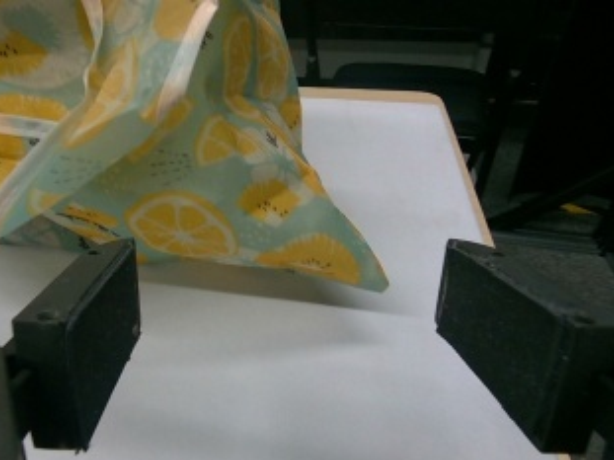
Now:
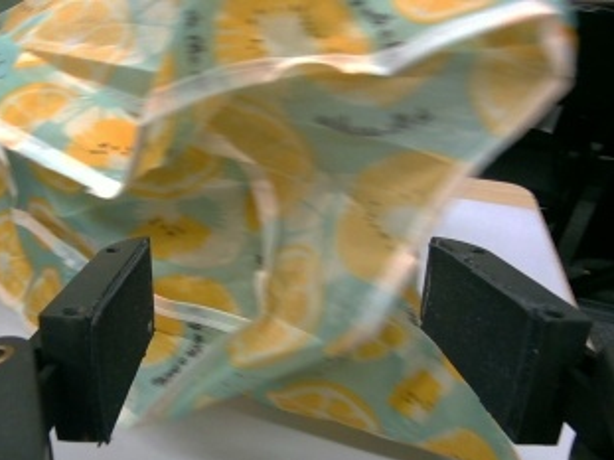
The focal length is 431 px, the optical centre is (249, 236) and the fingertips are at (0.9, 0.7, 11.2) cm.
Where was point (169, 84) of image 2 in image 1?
out of view
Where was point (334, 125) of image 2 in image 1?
out of view
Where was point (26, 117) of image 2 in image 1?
out of view
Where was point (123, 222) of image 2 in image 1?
out of view
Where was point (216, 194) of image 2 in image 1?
[42, 3]
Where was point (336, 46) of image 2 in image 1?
out of view
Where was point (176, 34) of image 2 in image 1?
out of view
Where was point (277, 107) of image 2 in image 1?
out of view
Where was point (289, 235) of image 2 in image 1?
[118, 36]
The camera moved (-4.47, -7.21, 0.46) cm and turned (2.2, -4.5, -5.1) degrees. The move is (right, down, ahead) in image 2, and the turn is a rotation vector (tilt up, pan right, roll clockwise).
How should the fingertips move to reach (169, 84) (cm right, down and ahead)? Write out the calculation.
In image 1: out of view, so can't triangulate
Depth: about 12.7 cm
Right of the camera = (x - centre x) * depth / focal length = (169 - 249) * 12.7 / 431 = -2.4 cm
Down from the camera = (y - centre y) * depth / focal length = (84 - 236) * 12.7 / 431 = -4.5 cm
Offset = (right, down, depth) - fingertips = (-2.4, -4.5, 12.7) - (0.9, 0.7, 11.2) = (-3.3, -5.2, 1.5) cm
Between the fingers? no
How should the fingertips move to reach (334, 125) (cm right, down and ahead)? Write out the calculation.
In image 1: out of view, so can't triangulate
Depth: about 14.0 cm
Right of the camera = (x - centre x) * depth / focal length = (334 - 249) * 14.0 / 431 = 2.8 cm
Down from the camera = (y - centre y) * depth / focal length = (125 - 236) * 14.0 / 431 = -3.6 cm
Offset = (right, down, depth) - fingertips = (2.8, -3.6, 14.0) - (0.9, 0.7, 11.2) = (1.9, -4.3, 2.8) cm
Between the fingers? no
